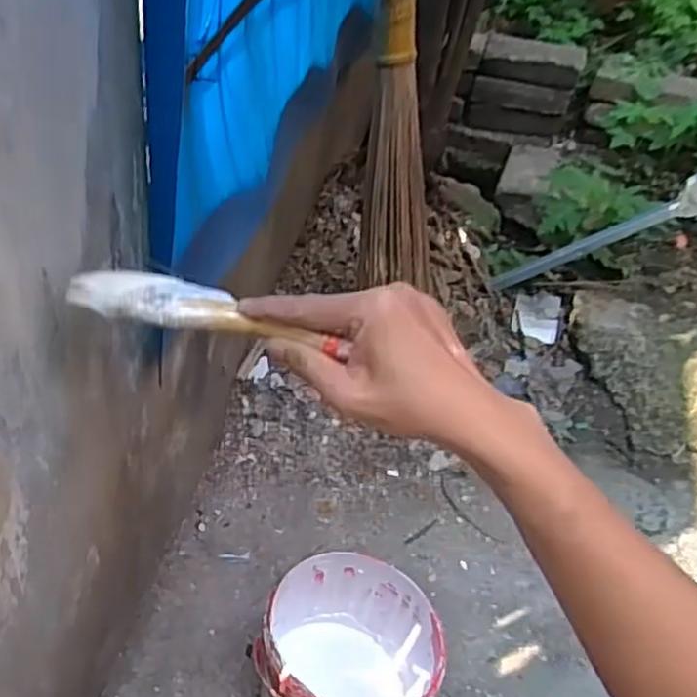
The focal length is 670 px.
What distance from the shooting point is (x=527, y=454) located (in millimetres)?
360

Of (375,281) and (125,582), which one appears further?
(375,281)

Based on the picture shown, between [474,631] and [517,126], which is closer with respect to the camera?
[474,631]

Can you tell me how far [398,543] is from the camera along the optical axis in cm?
96.8

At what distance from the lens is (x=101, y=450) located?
56.6cm

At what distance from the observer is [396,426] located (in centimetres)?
36.5

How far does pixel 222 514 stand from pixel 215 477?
65 mm

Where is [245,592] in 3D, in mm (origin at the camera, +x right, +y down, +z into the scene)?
(-138, 331, 868)

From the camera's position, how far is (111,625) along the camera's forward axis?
70.9 cm

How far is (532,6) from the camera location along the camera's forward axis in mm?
1960

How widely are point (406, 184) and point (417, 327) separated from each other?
1.976 feet

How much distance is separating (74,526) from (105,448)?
77 millimetres

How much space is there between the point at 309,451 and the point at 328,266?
13.68 inches

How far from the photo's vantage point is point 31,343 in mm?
406

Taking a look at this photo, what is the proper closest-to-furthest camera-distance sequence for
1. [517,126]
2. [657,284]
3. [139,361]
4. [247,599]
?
[139,361], [247,599], [657,284], [517,126]

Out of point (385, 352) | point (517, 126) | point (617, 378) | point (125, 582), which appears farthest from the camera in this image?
point (517, 126)

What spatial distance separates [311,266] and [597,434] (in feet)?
1.813

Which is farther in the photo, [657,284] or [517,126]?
[517,126]

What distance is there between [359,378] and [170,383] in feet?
1.338

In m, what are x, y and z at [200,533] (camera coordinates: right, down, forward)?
(-0.211, 0.267, 0.921)

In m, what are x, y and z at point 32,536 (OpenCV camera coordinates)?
(-0.236, 0.140, 0.455)

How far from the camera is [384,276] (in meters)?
0.973

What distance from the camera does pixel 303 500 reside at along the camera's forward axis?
3.283 feet
